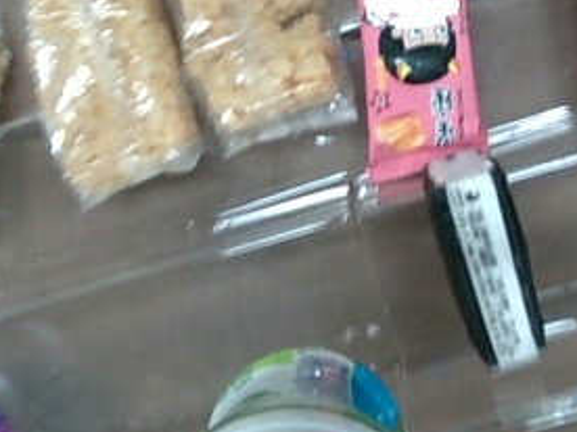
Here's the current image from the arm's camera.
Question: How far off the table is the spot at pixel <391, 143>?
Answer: Approx. 6.0 centimetres.

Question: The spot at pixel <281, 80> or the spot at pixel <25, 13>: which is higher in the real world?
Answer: The spot at pixel <281, 80>.

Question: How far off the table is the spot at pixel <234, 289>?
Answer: Approx. 0.0 centimetres.

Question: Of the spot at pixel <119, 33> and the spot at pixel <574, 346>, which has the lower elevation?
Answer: The spot at pixel <574, 346>.

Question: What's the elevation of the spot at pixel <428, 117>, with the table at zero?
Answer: Approx. 6.3 centimetres.

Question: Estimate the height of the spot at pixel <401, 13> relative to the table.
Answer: Approx. 6.5 centimetres.

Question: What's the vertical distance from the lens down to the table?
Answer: Approx. 42.5 centimetres.

